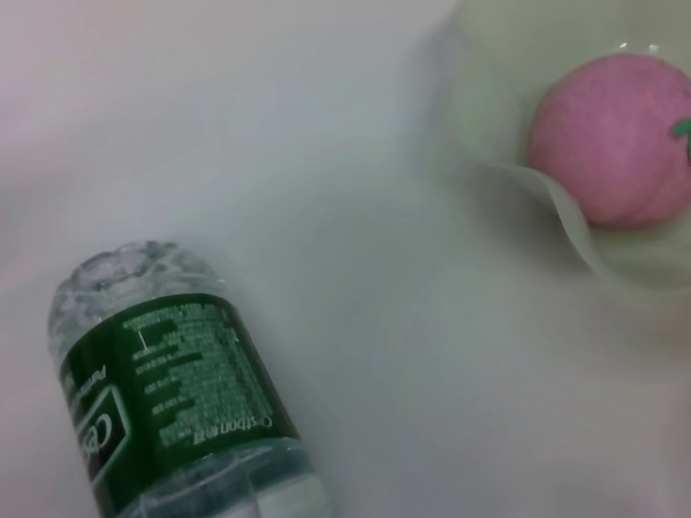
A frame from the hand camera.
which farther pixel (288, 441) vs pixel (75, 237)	Pixel (75, 237).
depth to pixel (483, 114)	0.28 m.
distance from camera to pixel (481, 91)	0.29 m.
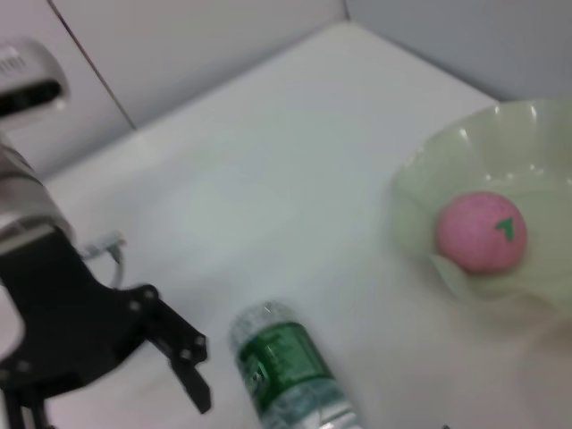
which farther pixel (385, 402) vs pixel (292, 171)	Pixel (292, 171).
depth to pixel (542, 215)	0.46 m.
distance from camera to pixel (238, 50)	0.80 m.
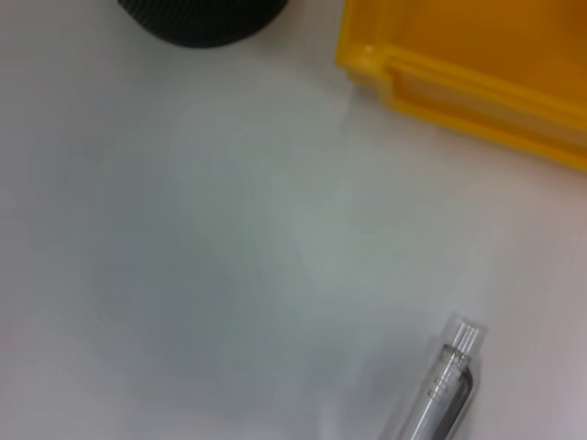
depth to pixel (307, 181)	0.22 m.
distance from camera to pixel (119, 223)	0.23 m.
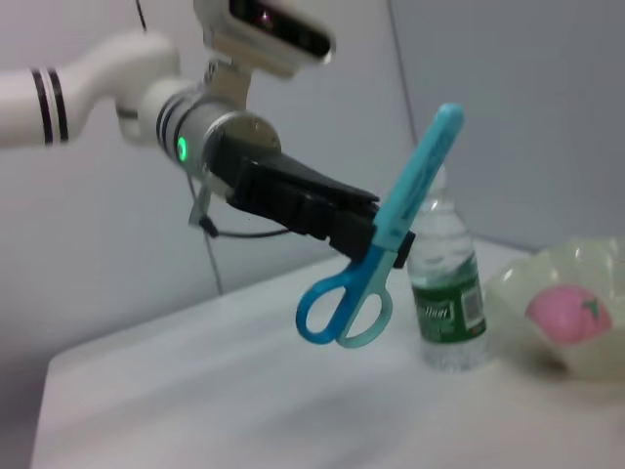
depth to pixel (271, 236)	0.94 m.
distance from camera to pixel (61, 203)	0.82 m.
